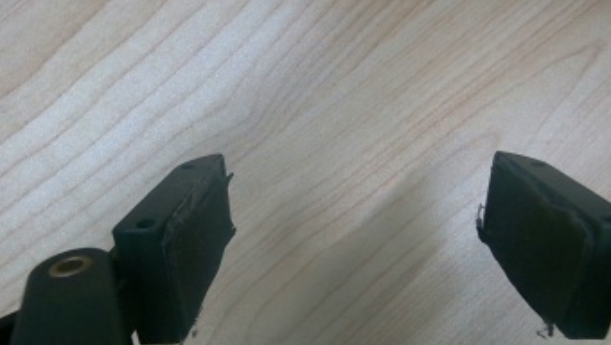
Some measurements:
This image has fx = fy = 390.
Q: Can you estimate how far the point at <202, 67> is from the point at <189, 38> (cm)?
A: 1.1 cm.
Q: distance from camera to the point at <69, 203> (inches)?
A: 5.0 in.
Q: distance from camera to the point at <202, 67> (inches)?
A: 5.2 in.
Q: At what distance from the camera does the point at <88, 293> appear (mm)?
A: 64 mm.
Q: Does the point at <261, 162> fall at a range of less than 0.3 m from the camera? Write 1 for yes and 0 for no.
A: 1
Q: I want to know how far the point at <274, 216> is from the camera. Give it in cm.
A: 12.5 cm.
